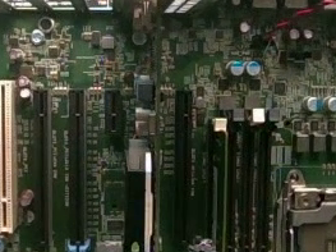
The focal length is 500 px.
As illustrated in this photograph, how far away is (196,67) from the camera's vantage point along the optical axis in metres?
0.294

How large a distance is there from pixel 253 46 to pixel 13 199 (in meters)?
0.164

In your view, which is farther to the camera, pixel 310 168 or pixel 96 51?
pixel 310 168

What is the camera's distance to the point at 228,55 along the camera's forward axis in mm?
295

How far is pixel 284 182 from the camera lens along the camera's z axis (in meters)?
0.307

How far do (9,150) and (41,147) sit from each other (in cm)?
1.9

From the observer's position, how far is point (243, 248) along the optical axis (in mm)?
305

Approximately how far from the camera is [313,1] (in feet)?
0.931

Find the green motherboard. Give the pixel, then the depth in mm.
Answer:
[236,123], 284 mm

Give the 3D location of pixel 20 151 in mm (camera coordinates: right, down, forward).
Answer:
(-86, 15, 289)

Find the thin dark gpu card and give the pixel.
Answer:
[137, 239]

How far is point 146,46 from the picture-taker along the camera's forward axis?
11.42 inches

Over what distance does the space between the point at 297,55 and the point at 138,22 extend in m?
0.092

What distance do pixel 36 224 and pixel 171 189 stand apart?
82 mm

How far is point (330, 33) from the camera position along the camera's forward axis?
300mm

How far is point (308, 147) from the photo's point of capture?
0.993 feet

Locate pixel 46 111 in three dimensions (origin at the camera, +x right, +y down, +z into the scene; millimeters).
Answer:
(-69, -8, 283)
